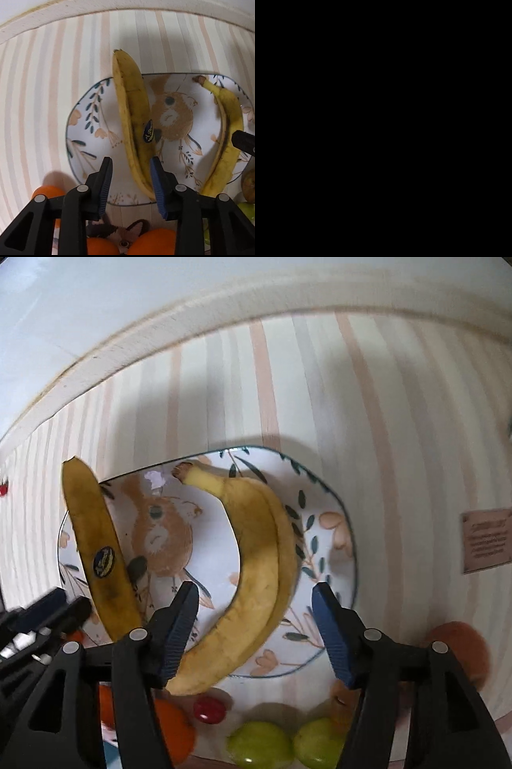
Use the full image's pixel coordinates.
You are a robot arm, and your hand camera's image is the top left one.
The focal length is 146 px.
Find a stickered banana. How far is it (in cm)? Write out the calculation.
Pixel: (132, 113)
Edges: (121, 127), (147, 123)
Apparent span = sqrt((147 - 121)**2 + (127 - 123)**2) = 26 px
True span ~ 2.6 cm
Depth = focal length * true span / apparent span = 146 * 2.6 / 26 = 14.6 cm
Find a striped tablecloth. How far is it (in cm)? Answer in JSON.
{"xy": [22, 104], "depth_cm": 18.4}
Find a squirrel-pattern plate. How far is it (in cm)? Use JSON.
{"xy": [91, 132], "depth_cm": 17.4}
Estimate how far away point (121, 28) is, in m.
0.20
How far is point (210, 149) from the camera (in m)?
0.18
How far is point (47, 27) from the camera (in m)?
0.19
